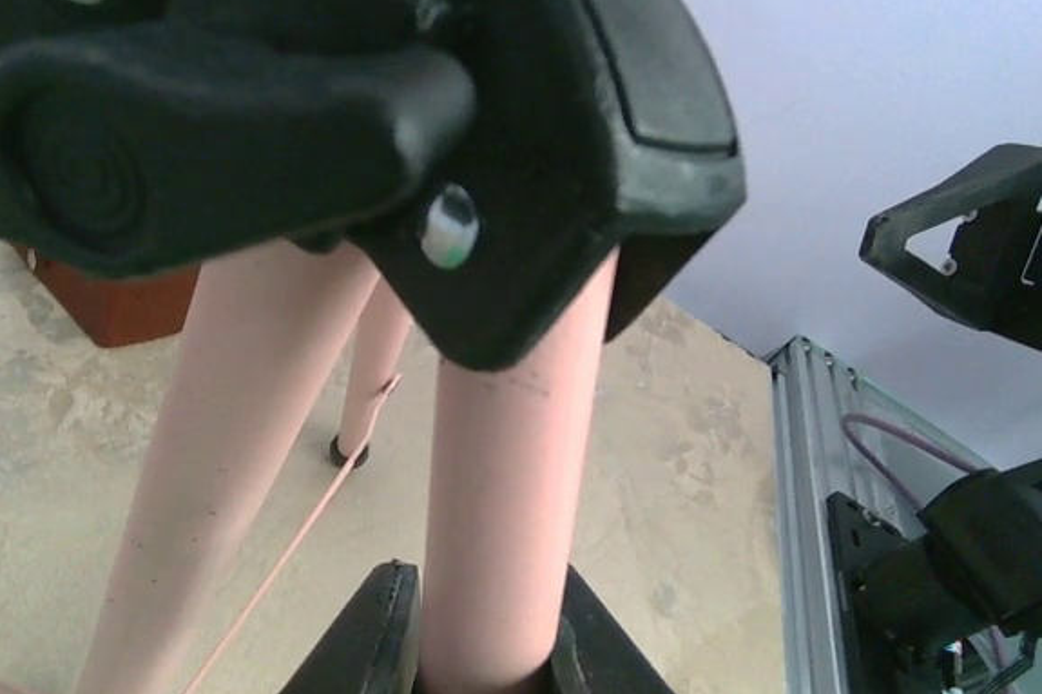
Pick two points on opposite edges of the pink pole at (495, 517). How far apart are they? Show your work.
Physical span ~ 1.4 cm
Opposite edges: (429, 507), (572, 530)
Span in the image = sqrt((572 - 429)**2 + (530 - 507)**2) = 145 px
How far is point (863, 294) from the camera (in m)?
0.69
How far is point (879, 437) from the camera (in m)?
0.68
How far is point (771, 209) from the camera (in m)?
0.66
